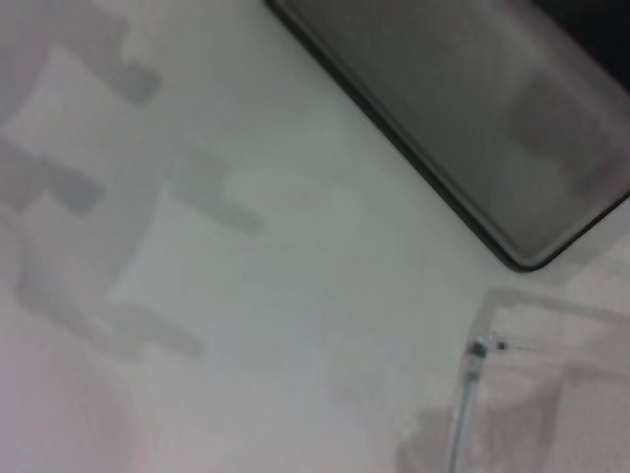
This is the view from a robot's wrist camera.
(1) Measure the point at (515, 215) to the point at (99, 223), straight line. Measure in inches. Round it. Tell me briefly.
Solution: approx 6 inches
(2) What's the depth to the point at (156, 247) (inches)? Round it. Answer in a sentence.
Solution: It's about 10 inches away.
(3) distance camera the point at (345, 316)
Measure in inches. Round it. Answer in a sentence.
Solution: I'd say 9 inches.
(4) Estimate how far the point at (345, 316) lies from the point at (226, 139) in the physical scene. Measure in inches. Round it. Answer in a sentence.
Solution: They're about 3 inches apart.
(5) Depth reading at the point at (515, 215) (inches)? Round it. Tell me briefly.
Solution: About 9 inches.
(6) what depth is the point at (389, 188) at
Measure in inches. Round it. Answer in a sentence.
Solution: I'd say 9 inches.
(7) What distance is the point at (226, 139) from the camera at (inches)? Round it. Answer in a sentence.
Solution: It's 10 inches away.
